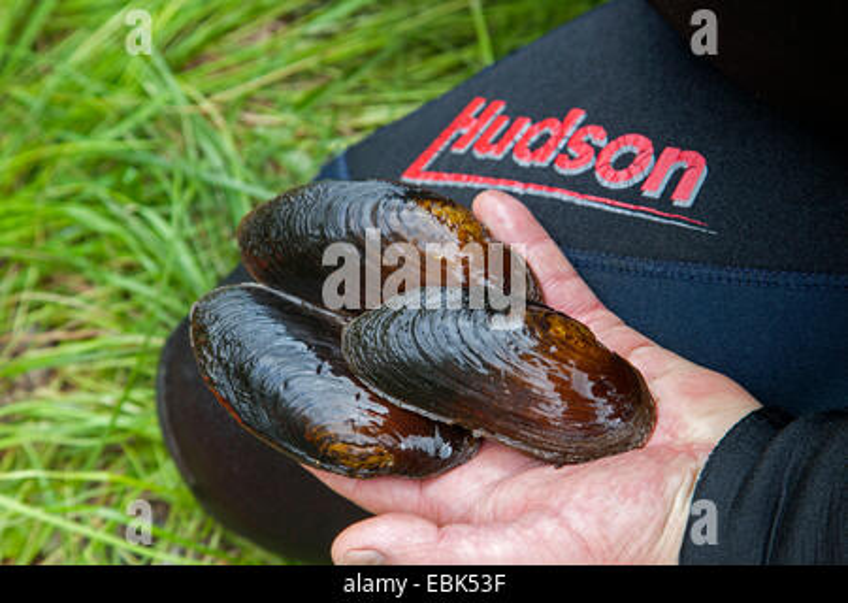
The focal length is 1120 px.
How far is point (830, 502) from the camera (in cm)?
31.1
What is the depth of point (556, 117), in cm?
43.0
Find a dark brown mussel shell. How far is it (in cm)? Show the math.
Position in the image: (504, 375)
Edges: (345, 326), (654, 421)
Size in the image = √((654 − 345)² + (421 − 326)²) = 323 px
True size ≈ 10.5 cm
Depth = focal length × true size ÷ size in the image = 1120 × 10.5 ÷ 323 = 36.4 cm
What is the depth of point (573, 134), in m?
0.42
